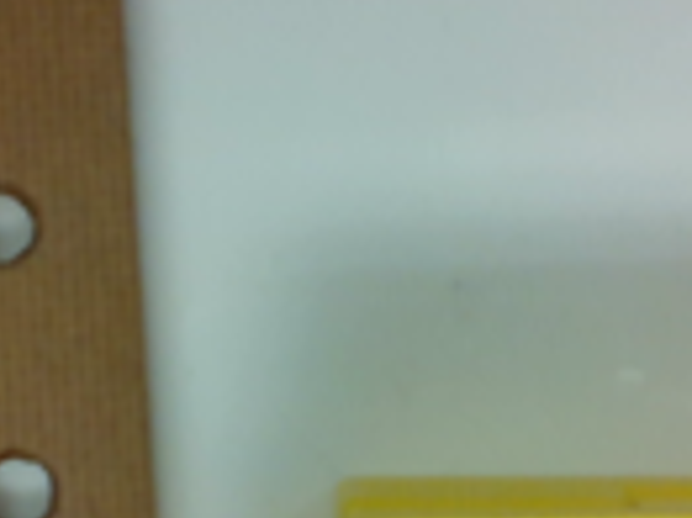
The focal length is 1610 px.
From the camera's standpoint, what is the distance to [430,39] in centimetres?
15.7

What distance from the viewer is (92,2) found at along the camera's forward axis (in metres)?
0.152

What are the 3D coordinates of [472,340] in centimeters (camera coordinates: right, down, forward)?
(1.2, 0.8, 15.6)

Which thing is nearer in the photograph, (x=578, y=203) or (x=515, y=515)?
(x=515, y=515)

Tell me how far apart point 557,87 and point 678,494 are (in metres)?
0.040

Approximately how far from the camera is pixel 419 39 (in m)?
0.157

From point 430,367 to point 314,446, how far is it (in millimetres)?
13

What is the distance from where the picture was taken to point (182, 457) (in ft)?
0.503

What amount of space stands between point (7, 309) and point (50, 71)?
2.2 cm

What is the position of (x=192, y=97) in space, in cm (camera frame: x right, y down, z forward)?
(-1.5, -1.5, 15.5)

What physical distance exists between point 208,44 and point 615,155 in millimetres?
40

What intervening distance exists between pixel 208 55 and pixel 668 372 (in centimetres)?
5.3

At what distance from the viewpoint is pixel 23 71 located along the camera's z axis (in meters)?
0.151

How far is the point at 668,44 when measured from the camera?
15.8 cm

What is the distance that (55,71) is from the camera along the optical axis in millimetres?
151

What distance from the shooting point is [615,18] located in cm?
15.8

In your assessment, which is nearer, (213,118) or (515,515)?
(515,515)

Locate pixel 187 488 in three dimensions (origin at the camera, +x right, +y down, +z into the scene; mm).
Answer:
(-15, 22, 153)

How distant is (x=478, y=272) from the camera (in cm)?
15.6

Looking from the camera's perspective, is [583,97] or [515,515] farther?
[583,97]

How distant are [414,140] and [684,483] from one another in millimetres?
41
